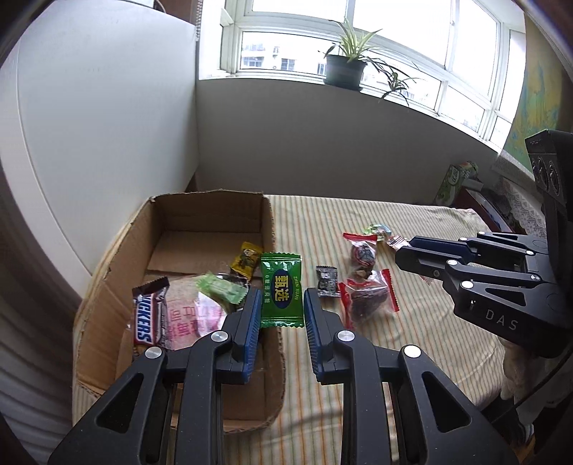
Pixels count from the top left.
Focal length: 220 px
> the spot at (329, 130) or the spot at (379, 84) nearer to camera
The spot at (329, 130)
> Could you check which is nearer to the camera, the spot at (117, 179) or the spot at (396, 131)?
The spot at (117, 179)
> What is the range offset of the spot at (336, 148) behind the spot at (270, 269), in cm? Roughly is fine. Spell it out.
Sixty-two centimetres
> Length of the straight line joining the spot at (336, 148) and the spot at (332, 251), in cm? Roughly is fine. Spell it out.
Fifty-seven centimetres
> how far away is the spot at (332, 251) from the camera in this shot
Measure in cm. Roughly is fine. Spell it out.
Thirty-one centimetres
